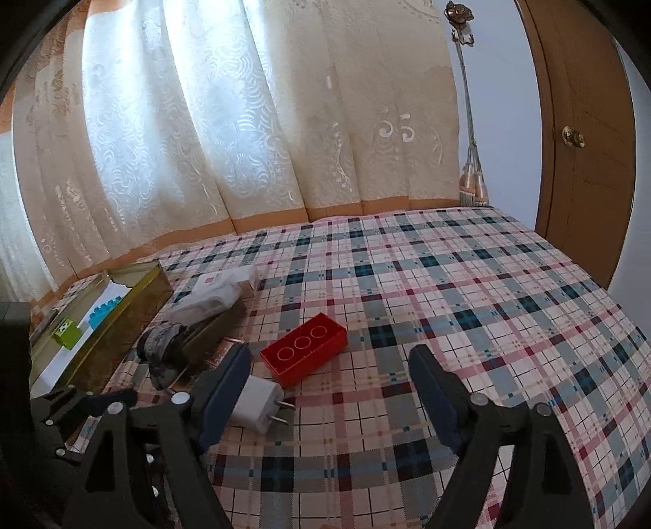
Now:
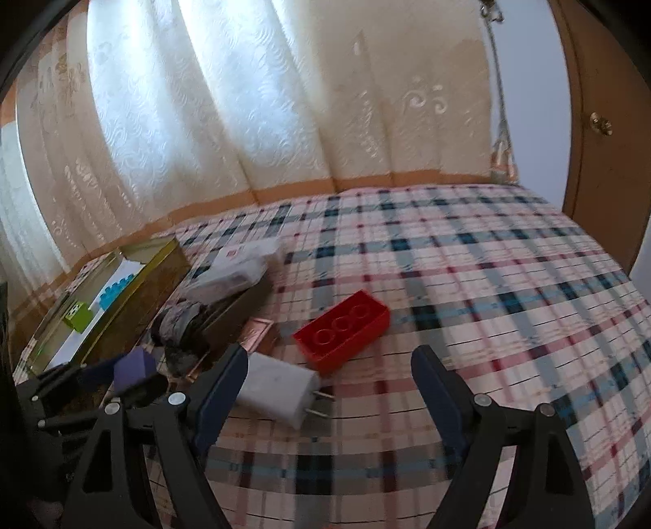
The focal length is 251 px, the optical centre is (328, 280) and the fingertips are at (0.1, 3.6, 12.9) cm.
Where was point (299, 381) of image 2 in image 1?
[266, 392]
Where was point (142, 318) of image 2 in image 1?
[128, 337]
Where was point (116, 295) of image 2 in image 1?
[104, 315]
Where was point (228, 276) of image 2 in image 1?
[206, 300]
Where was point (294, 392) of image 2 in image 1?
[261, 402]
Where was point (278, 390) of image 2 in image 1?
[249, 400]
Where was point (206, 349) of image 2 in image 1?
[185, 364]
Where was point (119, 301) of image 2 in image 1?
[107, 320]
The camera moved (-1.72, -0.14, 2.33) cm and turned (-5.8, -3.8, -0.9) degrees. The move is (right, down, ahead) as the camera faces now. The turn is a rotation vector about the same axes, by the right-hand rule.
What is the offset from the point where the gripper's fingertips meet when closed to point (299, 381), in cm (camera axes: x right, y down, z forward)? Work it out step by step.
Match in image 1: (266, 392)
Lens distortion: too large to triangulate
Depth by eye ~ 13.9 cm
Right of the camera ~ -1.7 cm
Down from the camera ~ 6.0 cm
From the fingertips = (right, down, depth) - fingertips = (-1.7, 6.0, 13.9) - (0.1, 3.6, 12.9) = (-1.8, 2.4, 1.0) cm
Between the fingers? no
